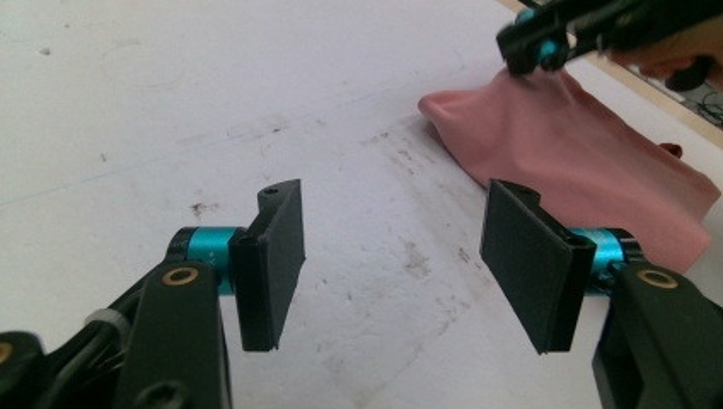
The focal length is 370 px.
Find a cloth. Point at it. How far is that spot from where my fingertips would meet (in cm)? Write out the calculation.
Where the fingertips would meet: at (393, 229), depth ≈ 11.4 cm
Cloth: at (580, 161), depth ≈ 24.6 cm
Forward = object depth - fingertip depth = 24.6 - 11.4 = 13.2 cm
Right of the fingertips ≈ 13.7 cm
Down from the fingertips ≈ -3.7 cm
Straight-line distance = √(forward² + right² + down²) = √(13.2² + 13.7² + (-3.7)²) = 19.4 cm
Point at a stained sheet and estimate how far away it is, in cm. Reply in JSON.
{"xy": [169, 109], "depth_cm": 22.5}
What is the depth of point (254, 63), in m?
0.275
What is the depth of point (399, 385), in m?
0.158
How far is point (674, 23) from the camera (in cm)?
21.2
